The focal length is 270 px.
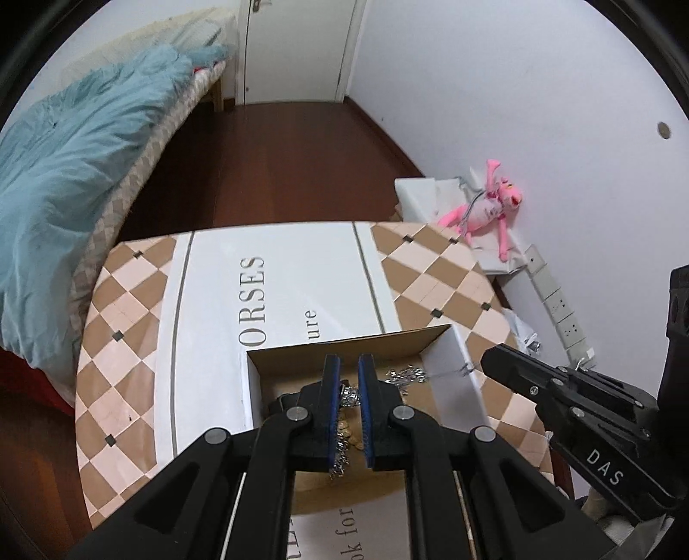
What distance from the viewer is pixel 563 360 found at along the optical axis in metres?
0.616

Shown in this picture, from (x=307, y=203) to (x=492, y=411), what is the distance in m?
1.014

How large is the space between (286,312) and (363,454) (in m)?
0.166

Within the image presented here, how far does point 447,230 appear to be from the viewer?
40.6 centimetres

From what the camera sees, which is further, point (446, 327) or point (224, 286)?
point (224, 286)

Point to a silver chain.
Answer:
(342, 454)

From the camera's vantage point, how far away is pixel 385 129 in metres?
1.462

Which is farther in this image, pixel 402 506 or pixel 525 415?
pixel 525 415

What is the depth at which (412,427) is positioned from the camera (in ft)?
0.236

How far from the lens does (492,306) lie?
0.337 metres

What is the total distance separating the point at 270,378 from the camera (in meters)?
0.235

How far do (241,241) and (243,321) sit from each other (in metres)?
0.115

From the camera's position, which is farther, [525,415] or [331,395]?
[525,415]

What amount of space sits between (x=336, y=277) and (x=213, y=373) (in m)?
0.177

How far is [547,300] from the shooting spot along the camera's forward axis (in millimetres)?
671

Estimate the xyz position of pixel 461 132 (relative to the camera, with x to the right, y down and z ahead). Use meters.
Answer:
(0.476, -0.662, 0.871)

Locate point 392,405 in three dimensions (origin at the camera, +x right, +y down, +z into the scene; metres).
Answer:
(0.016, 0.039, 0.086)

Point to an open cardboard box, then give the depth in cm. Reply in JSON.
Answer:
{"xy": [344, 345], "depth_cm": 20.5}

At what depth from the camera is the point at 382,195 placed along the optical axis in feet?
3.895
